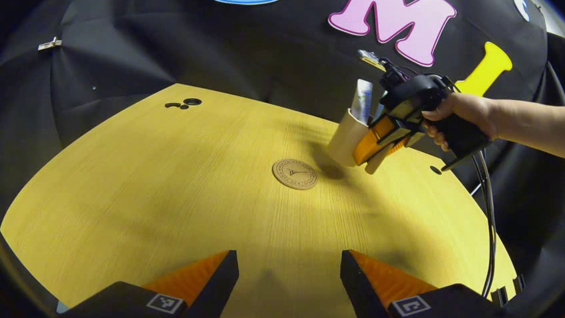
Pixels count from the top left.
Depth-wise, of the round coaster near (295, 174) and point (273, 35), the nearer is the round coaster near (295, 174).
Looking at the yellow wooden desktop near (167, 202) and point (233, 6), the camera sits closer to the yellow wooden desktop near (167, 202).
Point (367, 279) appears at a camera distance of 10.2 cm.
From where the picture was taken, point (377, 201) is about 37.3 cm away.
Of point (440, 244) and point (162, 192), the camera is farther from point (440, 244).
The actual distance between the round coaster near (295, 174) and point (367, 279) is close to 28.6 cm.
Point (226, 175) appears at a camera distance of 32.7 cm.
